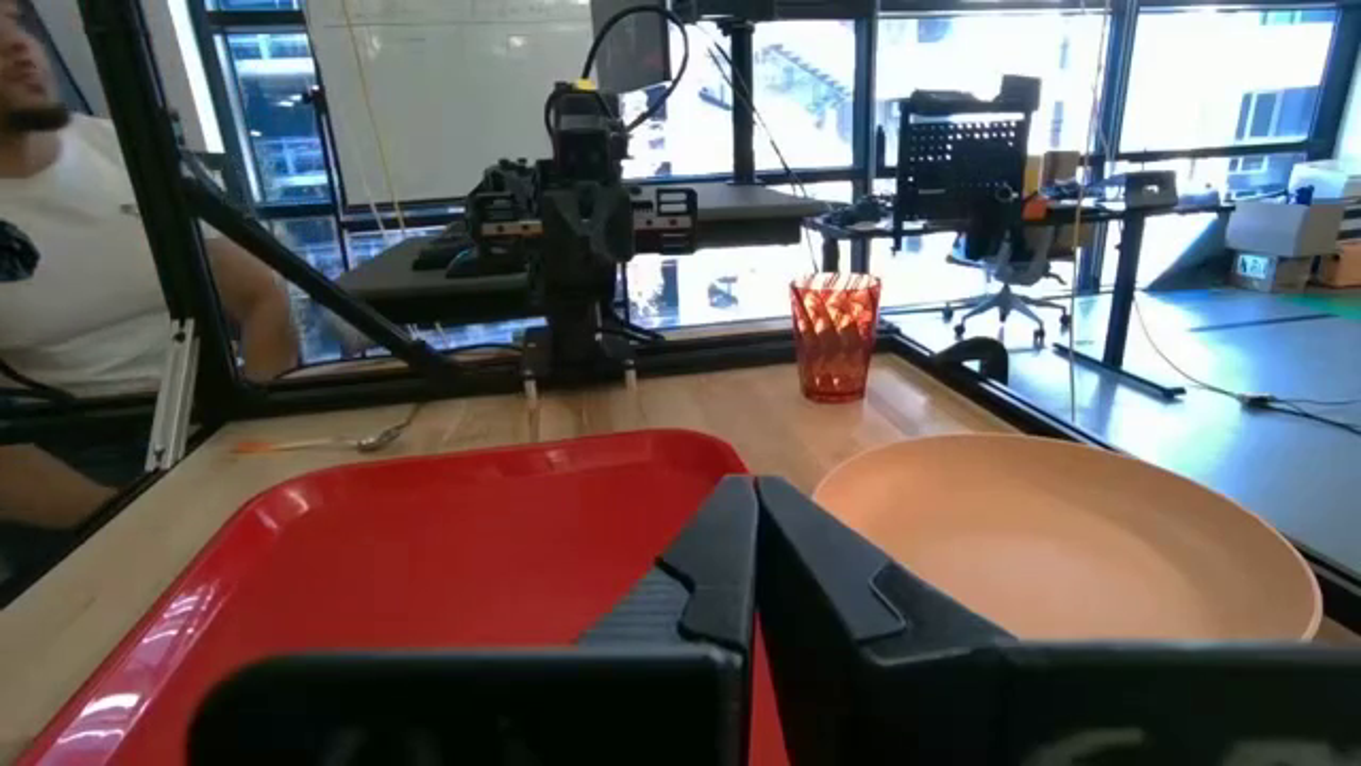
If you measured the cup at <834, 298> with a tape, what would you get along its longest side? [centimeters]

It's about 12.5 centimeters long.

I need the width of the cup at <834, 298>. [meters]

0.075 meters wide.

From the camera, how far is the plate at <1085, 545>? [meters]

The camera is 0.430 meters from the plate at <1085, 545>.

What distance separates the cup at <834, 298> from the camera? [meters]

Estimated at 0.648 meters.

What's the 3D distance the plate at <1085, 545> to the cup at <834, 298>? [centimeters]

It's about 30.6 centimeters.

